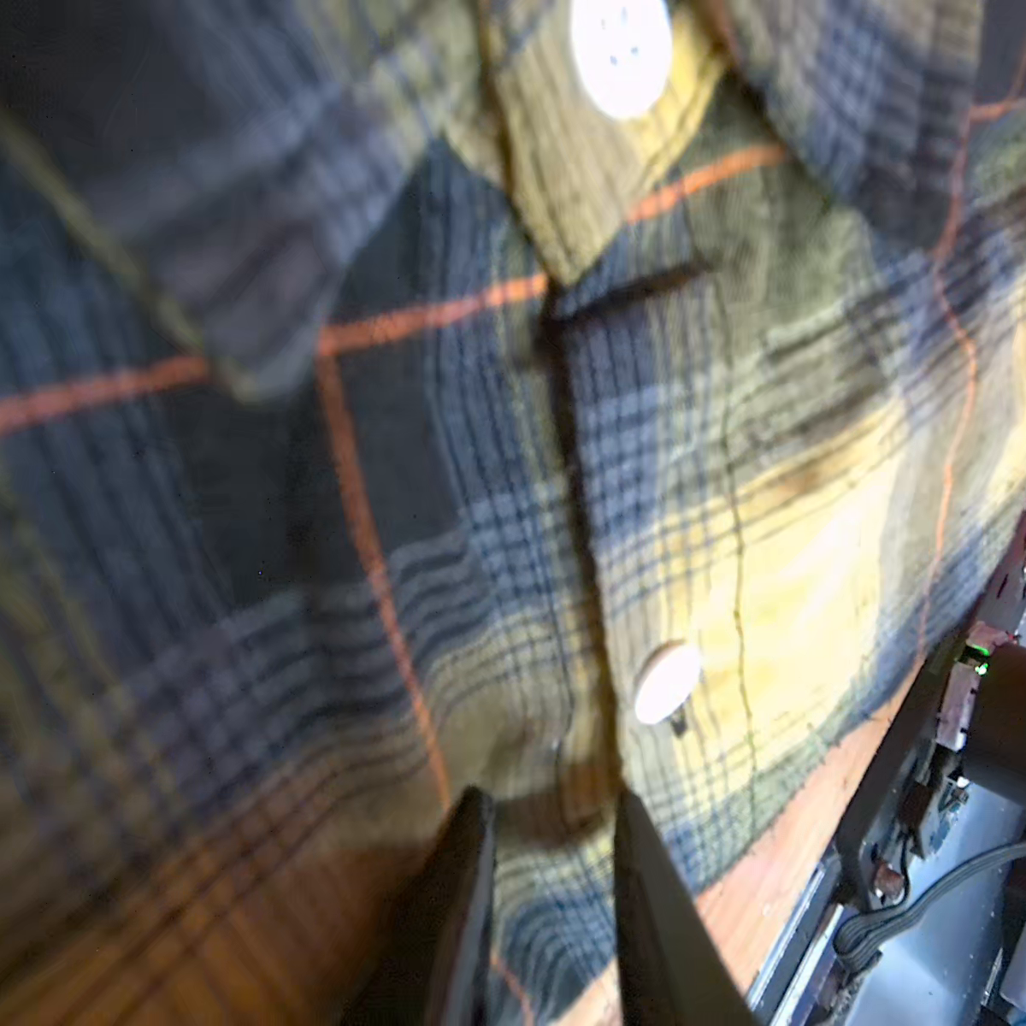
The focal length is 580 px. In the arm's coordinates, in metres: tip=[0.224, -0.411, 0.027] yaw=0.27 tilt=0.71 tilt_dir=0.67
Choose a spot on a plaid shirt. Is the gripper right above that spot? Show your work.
Plaid shirt: pixel (284, 386)
Going straight down, the gripper lands at: (538, 824)
Offset right in the picture ≈ -0.035 m
Offset up in the picture ≈ 0.068 m
Picture right, in the arm's axes = (cos(yaw), sin(yaw)) = (cos(0.27), sin(0.27)) = (0.964, 0.267)
Picture up, in the arm's axes = (-sin(yaw), cos(yaw)) = (-0.267, 0.964)
Move = offset right × picture right + offset up × picture up = -0.035 × (0.964, 0.267) + 0.068 × (-0.267, 0.964) = (-0.052, 0.056) m
Goal = tip + move = (0.224, -0.411) + (-0.052, 0.056) = (0.172, -0.355) m
Length of the move = √((-0.052)² + 0.056²) = 0.076 m
Lined up (within 0.02 m)? 0.076 ≥ 0.02, so no
